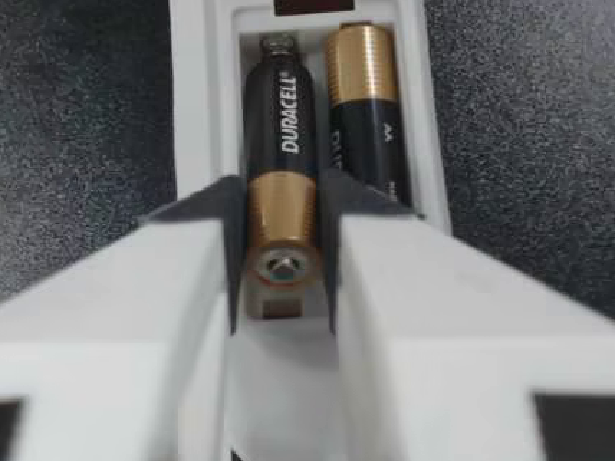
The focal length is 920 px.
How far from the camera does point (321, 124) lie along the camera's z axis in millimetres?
185

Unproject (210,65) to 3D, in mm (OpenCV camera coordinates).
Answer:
(-19, -33, 183)

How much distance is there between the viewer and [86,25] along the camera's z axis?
20.8 cm

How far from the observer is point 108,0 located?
0.688 ft

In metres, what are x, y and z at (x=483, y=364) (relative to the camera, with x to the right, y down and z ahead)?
(0.012, 0.009, 0.066)

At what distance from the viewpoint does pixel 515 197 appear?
0.198 m

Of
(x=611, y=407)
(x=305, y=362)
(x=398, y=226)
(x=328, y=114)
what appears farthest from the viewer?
(x=328, y=114)

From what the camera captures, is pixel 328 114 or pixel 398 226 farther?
pixel 328 114

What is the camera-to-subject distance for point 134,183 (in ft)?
0.648

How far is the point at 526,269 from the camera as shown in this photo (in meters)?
0.194

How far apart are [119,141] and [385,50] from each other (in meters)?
0.062

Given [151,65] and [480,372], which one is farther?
[151,65]

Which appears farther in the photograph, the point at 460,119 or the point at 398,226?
the point at 460,119

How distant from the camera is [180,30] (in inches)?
8.05

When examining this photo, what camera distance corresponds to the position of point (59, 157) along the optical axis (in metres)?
0.199

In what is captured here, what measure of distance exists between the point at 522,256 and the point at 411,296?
0.122m

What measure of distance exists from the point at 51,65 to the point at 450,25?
0.091m

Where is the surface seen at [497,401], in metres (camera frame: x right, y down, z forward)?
(0.013, 0.012, 0.063)

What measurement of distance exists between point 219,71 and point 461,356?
123 mm

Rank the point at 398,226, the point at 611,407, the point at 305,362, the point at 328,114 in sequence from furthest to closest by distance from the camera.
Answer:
the point at 328,114 > the point at 305,362 > the point at 398,226 > the point at 611,407

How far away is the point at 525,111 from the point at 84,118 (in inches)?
3.84

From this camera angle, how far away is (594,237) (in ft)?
0.642
